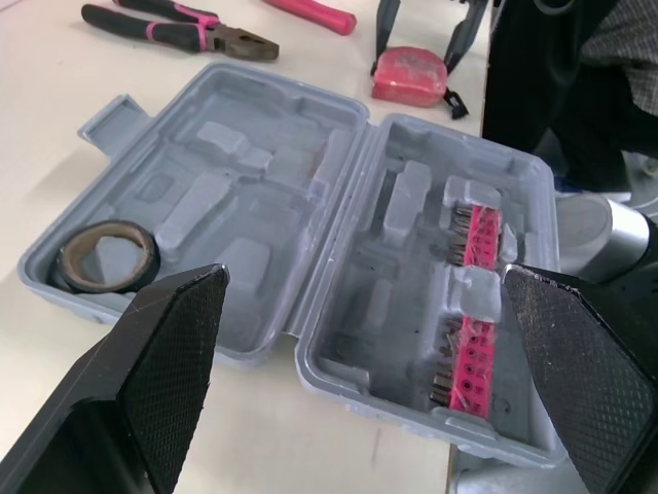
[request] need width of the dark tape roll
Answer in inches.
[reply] 1.8 inches.
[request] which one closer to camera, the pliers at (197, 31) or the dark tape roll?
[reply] The dark tape roll.
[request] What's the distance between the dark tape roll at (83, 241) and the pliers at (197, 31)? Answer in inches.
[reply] 8.1 inches.
